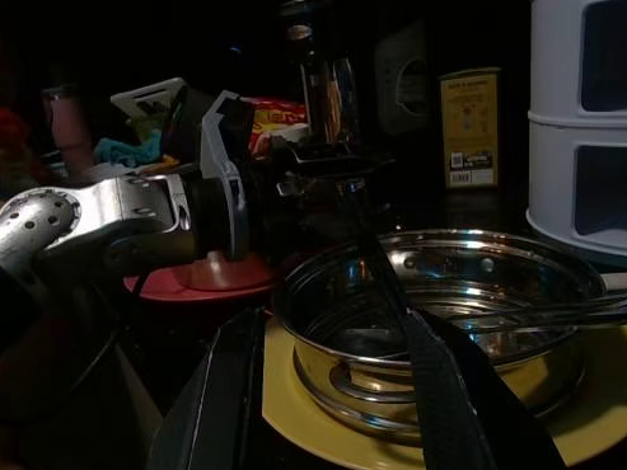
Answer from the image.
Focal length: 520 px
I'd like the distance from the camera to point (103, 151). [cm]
Approximately 104.0cm

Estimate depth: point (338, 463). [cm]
Approximately 22.3cm

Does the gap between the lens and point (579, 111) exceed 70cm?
Nope

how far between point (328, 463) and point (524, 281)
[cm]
Approximately 15.6cm

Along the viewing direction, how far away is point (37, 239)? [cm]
Approximately 27.2cm

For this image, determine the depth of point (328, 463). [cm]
Approximately 24.1cm

